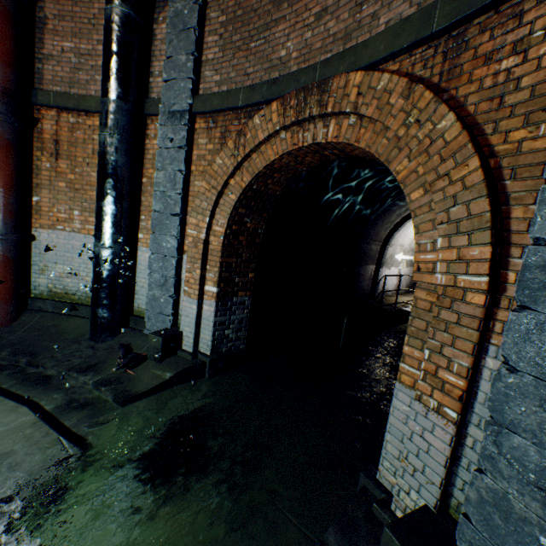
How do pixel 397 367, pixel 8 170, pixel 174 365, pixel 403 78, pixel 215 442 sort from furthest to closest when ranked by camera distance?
pixel 397 367
pixel 8 170
pixel 174 365
pixel 215 442
pixel 403 78

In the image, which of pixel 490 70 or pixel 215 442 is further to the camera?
pixel 215 442

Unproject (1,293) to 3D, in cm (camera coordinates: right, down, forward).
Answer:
(-530, 39, 532)

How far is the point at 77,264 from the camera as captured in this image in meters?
5.91

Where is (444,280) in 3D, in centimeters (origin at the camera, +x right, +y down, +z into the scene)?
(138, 6, 221)

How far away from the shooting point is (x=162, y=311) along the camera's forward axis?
527 centimetres

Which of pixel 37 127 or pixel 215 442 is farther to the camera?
pixel 37 127

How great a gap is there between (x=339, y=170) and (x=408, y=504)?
18.7ft

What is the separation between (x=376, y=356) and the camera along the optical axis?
7.68 m

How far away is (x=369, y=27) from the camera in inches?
119

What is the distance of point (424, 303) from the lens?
2514 mm

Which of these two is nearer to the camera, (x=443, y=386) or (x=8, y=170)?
(x=443, y=386)

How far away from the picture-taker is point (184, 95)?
186 inches

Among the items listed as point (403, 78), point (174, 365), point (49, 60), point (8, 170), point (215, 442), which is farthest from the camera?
point (49, 60)

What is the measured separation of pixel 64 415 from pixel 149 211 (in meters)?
3.63

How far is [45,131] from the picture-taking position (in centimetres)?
557

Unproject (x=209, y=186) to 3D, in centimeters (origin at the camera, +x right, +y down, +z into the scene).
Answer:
(-109, -148, 466)

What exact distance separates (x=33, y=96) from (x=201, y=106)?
3609 mm

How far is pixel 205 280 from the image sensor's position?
5.06 m

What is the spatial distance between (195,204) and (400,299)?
10.1m

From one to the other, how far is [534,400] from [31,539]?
168 inches

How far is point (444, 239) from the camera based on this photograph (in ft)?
7.30

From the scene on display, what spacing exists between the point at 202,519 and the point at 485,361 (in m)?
3.04
